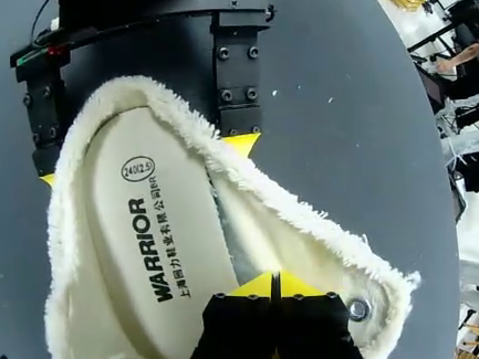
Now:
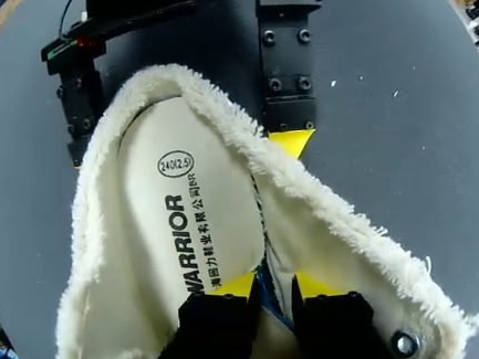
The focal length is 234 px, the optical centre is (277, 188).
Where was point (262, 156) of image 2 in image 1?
[219, 155]
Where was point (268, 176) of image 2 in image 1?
[223, 173]
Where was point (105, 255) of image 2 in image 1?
[81, 258]
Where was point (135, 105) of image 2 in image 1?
[104, 114]
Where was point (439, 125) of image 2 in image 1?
[373, 124]
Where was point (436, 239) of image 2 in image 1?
[376, 223]
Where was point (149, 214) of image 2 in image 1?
[114, 219]
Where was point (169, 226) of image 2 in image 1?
[133, 230]
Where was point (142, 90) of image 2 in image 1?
[110, 99]
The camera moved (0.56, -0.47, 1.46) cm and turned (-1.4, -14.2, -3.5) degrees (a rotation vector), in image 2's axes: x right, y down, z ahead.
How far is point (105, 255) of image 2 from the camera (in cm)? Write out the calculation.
Match in image 1: (81, 258)
Lens distortion: too large to triangulate
Depth by eye: about 6.8 cm
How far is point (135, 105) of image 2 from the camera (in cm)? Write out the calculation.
Match in image 1: (104, 114)
Lens distortion: too large to triangulate
Depth by eye: about 7.8 cm
